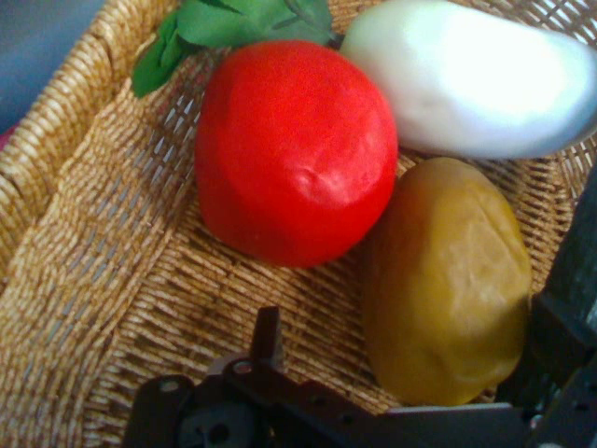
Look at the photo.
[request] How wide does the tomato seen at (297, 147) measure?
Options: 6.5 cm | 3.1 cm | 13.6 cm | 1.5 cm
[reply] 6.5 cm
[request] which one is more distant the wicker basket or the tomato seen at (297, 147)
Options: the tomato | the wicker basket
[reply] the wicker basket
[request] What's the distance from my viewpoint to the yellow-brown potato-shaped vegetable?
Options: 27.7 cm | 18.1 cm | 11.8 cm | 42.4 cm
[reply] 18.1 cm
